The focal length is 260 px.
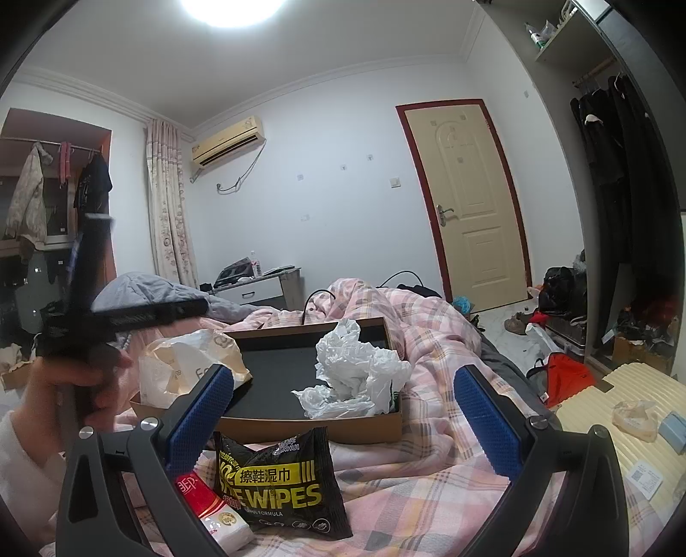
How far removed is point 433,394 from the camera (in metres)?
0.286

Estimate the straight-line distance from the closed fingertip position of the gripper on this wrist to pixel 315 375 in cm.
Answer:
20.0

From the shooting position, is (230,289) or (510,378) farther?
(230,289)

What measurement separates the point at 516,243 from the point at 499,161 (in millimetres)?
778

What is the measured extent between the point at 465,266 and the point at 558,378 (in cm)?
152.0

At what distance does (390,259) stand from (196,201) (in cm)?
204.2

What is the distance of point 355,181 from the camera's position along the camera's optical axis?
213.7 centimetres

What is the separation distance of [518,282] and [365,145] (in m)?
1.867

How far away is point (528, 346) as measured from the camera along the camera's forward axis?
126.9 cm

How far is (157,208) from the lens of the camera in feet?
5.367

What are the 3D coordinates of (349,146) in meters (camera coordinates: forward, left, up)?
(2.082, -0.076, 1.295)

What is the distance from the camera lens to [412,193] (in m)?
2.090

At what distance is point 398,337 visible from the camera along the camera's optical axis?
0.449m

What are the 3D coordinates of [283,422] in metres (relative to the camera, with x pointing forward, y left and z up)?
(0.197, 0.047, -0.107)

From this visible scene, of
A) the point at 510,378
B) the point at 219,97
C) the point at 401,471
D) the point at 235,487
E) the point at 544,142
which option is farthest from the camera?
the point at 219,97

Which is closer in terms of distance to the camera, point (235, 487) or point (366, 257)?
point (235, 487)

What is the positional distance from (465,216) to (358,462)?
229.9cm

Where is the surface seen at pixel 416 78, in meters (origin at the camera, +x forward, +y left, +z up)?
(1.853, -0.730, 2.079)

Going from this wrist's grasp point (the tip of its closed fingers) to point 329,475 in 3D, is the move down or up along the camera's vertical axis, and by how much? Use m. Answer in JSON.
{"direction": "down", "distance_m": 0.077}

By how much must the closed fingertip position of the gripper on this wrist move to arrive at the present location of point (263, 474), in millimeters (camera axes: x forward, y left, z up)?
(3, 50, -77)

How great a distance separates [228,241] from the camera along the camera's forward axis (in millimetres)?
2363

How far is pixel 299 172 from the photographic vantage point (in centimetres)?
217.8

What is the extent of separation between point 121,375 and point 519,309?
249.6 centimetres

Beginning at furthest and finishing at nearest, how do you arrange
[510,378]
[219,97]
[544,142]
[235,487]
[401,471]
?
[219,97], [544,142], [510,378], [401,471], [235,487]

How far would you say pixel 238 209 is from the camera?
2301 mm

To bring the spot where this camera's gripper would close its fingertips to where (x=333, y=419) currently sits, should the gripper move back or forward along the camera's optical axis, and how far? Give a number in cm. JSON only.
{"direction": "forward", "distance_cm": 6.6}

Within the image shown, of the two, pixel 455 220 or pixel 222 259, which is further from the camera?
pixel 222 259
